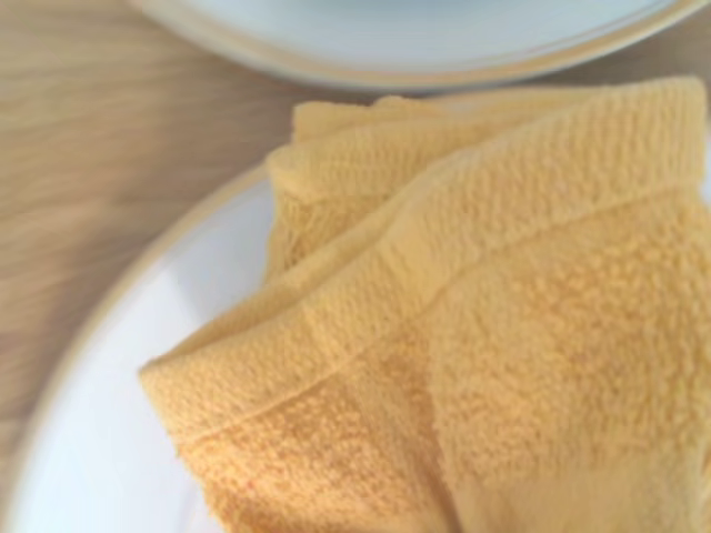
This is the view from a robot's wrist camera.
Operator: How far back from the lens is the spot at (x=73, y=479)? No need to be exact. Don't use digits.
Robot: Seventeen centimetres.
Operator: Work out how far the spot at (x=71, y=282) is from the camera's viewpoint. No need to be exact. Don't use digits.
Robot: Nineteen centimetres.
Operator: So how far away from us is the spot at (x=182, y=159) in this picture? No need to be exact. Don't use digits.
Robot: Nineteen centimetres.
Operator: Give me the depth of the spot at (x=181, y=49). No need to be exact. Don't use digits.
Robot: Nineteen centimetres.
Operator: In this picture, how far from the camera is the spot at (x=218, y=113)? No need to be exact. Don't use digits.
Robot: Nineteen centimetres.
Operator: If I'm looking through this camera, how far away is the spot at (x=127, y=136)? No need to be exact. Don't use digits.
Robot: Nineteen centimetres.
